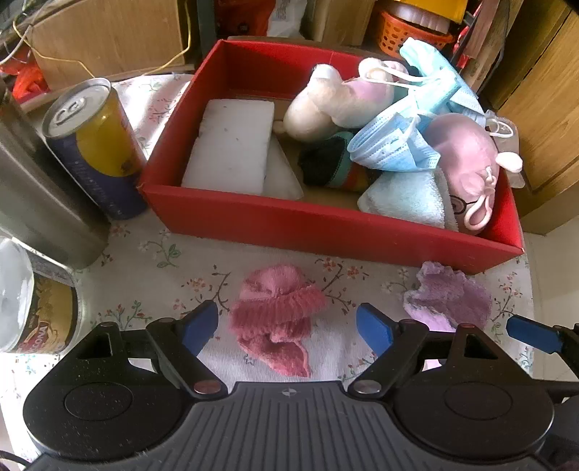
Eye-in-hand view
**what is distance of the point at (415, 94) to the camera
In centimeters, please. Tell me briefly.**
Somewhere near 13.4 cm.

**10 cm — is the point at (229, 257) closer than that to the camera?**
no

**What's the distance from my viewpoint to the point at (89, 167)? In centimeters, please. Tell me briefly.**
Around 12.8 cm.

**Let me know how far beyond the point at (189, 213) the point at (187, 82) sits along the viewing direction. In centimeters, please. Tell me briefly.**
10.2 cm more distance.

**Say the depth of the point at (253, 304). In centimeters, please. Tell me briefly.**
15.3 cm from the camera.

